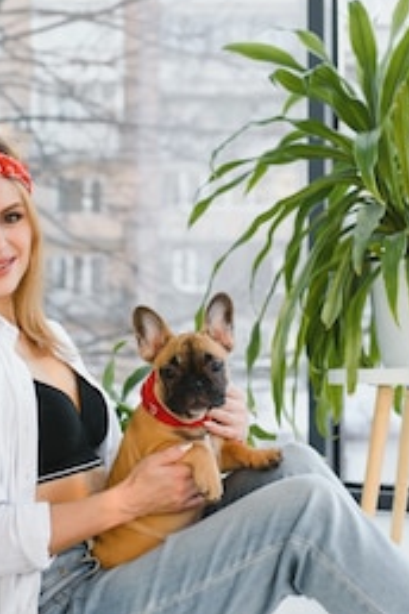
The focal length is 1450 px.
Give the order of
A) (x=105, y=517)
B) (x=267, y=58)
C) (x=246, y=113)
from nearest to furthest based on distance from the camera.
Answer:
1. (x=105, y=517)
2. (x=267, y=58)
3. (x=246, y=113)

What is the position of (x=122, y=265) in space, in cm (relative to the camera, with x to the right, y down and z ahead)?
(-24, -12, 431)

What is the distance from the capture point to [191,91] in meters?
4.27

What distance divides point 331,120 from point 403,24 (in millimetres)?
717

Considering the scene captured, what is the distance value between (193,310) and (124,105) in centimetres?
64

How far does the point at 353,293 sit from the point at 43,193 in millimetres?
1300

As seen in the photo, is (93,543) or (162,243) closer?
(93,543)

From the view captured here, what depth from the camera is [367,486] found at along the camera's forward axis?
3421 millimetres

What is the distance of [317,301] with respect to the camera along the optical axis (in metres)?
3.43

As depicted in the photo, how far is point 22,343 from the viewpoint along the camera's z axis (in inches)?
97.7

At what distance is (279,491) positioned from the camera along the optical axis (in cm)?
220

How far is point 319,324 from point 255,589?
1.34m

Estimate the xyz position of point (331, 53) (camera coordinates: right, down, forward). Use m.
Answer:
(0.37, -0.73, 4.16)

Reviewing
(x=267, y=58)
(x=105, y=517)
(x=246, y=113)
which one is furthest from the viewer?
(x=246, y=113)

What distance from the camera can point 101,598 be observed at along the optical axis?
2251 millimetres

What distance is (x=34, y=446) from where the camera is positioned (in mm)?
2327

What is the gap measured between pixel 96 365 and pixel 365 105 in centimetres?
129

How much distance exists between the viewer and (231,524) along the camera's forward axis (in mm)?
2199

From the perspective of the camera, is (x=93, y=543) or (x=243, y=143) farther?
(x=243, y=143)

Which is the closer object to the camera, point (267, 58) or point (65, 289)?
point (267, 58)

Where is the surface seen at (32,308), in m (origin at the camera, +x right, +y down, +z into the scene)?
(-0.30, 0.00, 2.51)

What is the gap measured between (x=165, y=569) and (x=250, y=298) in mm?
1908

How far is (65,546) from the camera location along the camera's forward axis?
7.40 feet
